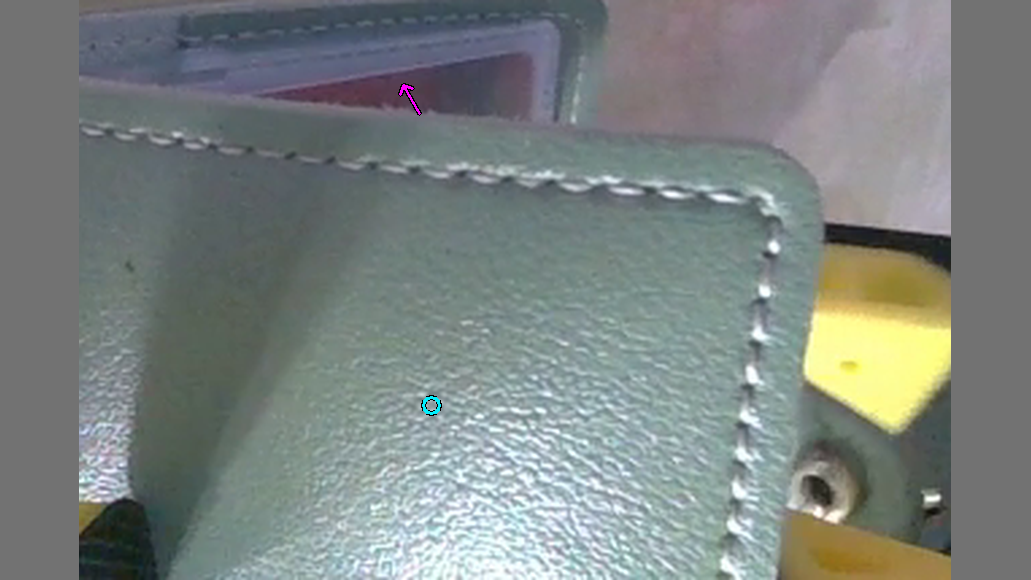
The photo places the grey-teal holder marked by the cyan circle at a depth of 0.076 m.
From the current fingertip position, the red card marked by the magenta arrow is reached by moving 0.002 m to the left, 0.020 m up and 0.043 m forward.
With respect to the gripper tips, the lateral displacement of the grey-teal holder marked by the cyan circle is 0.001 m to the right.
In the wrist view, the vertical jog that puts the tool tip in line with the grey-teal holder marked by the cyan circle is 0.020 m up.
